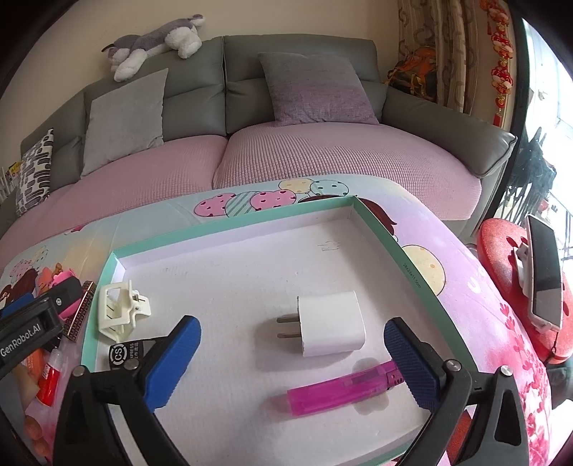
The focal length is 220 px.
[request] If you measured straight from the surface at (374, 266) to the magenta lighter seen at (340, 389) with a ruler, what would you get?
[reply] 12.1 centimeters
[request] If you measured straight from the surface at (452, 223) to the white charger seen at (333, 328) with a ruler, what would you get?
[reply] 66.7 centimeters
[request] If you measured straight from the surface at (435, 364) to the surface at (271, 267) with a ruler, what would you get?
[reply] 16.4 centimeters
